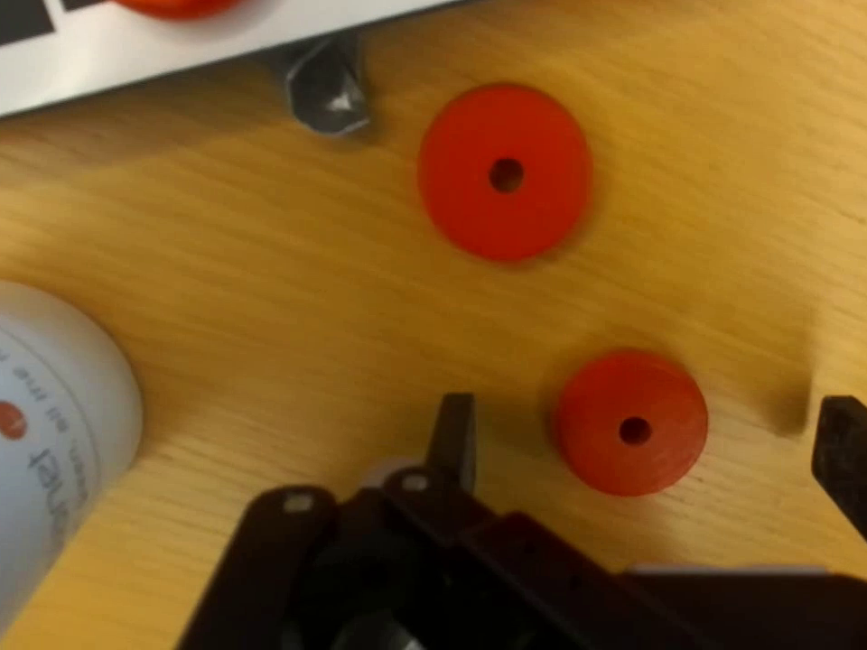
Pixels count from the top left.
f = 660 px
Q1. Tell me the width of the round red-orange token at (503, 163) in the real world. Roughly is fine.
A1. 0.04 m.

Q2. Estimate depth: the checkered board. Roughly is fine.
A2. 0.12 m.

